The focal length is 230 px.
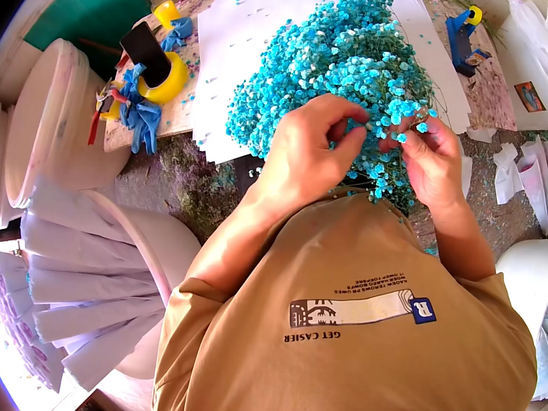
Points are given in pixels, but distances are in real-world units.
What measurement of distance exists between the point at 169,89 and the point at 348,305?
548 millimetres

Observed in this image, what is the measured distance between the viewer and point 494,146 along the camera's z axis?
0.96 m

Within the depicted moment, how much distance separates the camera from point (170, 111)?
496mm

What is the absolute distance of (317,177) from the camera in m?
0.20

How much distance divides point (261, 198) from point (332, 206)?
15.6cm

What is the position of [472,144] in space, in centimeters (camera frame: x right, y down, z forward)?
(115.9, -38.2, 98.2)

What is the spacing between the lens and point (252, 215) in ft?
0.77

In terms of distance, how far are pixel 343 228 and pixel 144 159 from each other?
129.9 cm

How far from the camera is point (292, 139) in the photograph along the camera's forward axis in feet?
0.64

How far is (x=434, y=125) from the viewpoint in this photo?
0.656 ft

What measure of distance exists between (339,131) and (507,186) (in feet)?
4.96

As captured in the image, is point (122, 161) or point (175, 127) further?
point (122, 161)

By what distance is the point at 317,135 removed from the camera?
0.19 meters

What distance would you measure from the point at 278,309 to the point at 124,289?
2.590ft

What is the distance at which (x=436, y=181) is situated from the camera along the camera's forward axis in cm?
20.3

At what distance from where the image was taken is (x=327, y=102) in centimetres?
19.5

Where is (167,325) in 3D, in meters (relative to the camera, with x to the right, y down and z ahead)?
(-0.152, 0.158, 0.265)

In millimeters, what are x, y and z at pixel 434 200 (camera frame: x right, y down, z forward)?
(189, -6, 230)

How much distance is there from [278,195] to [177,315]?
0.21 meters
